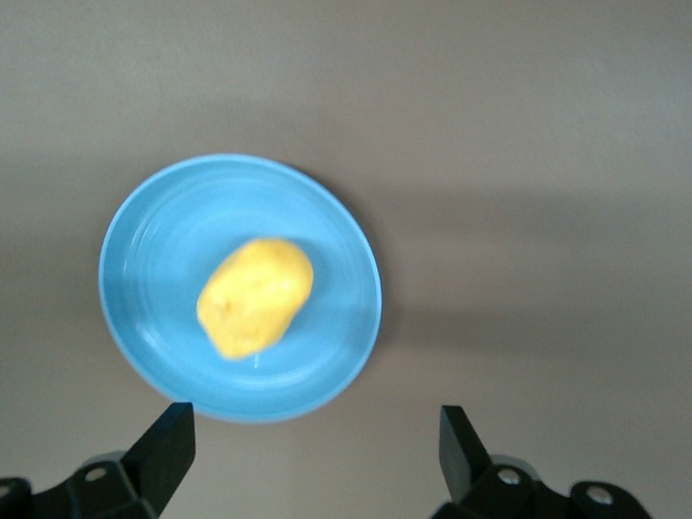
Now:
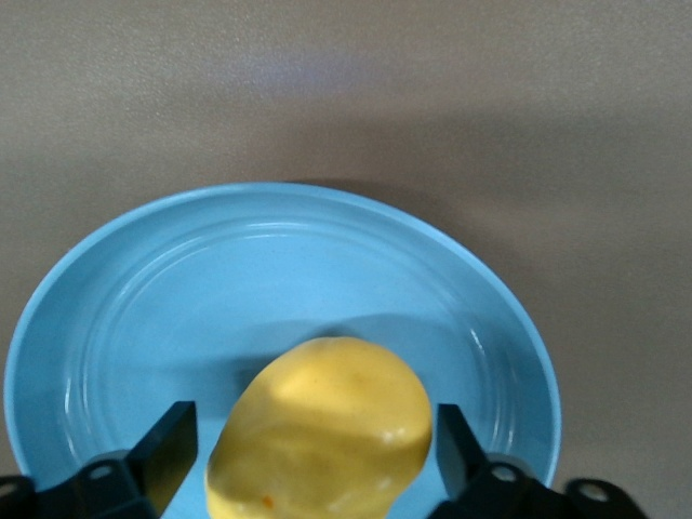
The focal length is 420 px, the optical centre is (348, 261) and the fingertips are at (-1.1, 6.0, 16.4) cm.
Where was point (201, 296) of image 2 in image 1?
[208, 215]
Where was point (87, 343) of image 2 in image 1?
[145, 229]
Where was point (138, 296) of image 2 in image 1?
[175, 210]
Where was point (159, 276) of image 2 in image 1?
[188, 200]
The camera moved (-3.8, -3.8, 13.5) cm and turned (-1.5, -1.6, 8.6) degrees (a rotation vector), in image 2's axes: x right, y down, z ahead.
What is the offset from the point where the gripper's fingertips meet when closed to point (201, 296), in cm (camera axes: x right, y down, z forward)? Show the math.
Same point in image 1: (208, 215)
Lens distortion: small
With the camera's turn undone = (208, 215) rotated by (1.5, 1.6, -8.6) degrees = (214, 225)
Shift in y = 225 − 296 = -71 px
Pixels from centre = 225 − 261 = -36 px
Depth = (focal length × move down − pixels from centre × move ahead) ÷ shift = (420 × (-3.8) − (-36) × 13.5) ÷ (-71) = (-1596 − (-486)) ÷ (-71) = -1110 ÷ (-71) = 15.6 cm
Right of the camera = (x − centre x) × depth ÷ focal length = (201 − 348) × 15.6 ÷ 420 = -5.5 cm
Down from the camera = (y − centre y) × depth ÷ focal length = (296 − 261) × 15.6 ÷ 420 = 1.3 cm
From the fingertips = (right, down, depth) − fingertips = (-5.5, 1.3, 15.6) − (-1.1, 6.0, 16.4) = (-4.4, -4.7, -0.8) cm
Is that point where the fingertips would close? no
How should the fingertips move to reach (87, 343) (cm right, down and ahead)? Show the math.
Same point in image 1: (145, 229)
Lens distortion: small
With the camera's turn undone = (145, 229) rotated by (1.5, 1.6, -8.6) degrees = (156, 248)
Shift in y = 248 − 343 = -95 px
Pixels from centre = 248 − 261 = -13 px
Depth = (focal length × move down − pixels from centre × move ahead) ÷ shift = (420 × (-3.8) − (-13) × 13.5) ÷ (-95) = (-1596 − (-175.5)) ÷ (-95) = -1420.5 ÷ (-95) = 15.0 cm
Right of the camera = (x − centre x) × depth ÷ focal length = (87 − 348) × 15.0 ÷ 420 = -9.3 cm
Down from the camera = (y − centre y) × depth ÷ focal length = (343 − 261) × 15.0 ÷ 420 = 2.9 cm
From the fingertips = (right, down, depth) − fingertips = (-9.3, 2.9, 15.0) − (-1.1, 6.0, 16.4) = (-8.2, -3.1, -1.4) cm
Is that point where the fingertips would close? no
